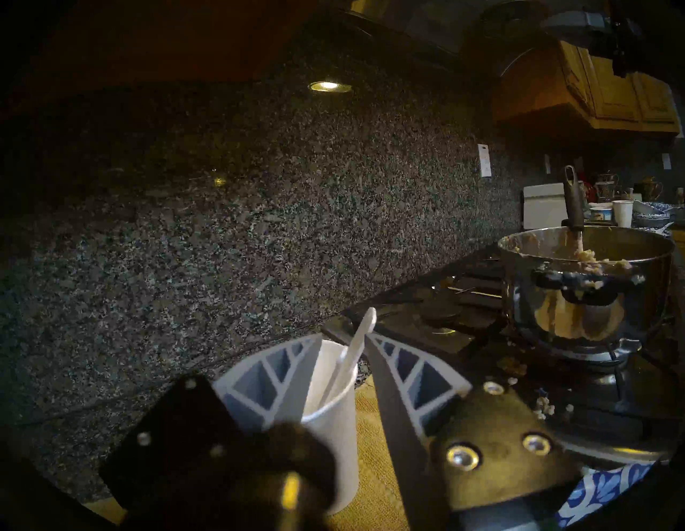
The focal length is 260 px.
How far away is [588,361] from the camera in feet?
0.726

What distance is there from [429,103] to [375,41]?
0.230m

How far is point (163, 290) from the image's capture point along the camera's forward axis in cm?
36.1

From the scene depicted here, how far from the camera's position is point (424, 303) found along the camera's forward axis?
0.461 metres

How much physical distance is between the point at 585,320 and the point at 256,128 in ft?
1.689

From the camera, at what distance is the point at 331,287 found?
0.530m

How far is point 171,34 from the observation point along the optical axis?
0.241 metres

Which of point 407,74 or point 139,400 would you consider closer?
point 139,400

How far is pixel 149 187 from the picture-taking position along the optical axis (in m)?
0.338

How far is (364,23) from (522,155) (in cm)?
96.5

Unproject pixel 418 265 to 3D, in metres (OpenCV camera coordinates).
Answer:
(0.204, -0.001, 0.680)

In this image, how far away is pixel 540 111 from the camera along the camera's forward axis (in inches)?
31.17

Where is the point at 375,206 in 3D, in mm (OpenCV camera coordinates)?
(77, -134, 582)

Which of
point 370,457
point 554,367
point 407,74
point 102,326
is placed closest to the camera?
point 370,457

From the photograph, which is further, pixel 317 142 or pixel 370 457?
pixel 317 142

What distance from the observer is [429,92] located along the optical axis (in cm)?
66.2

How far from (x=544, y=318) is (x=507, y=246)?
116mm
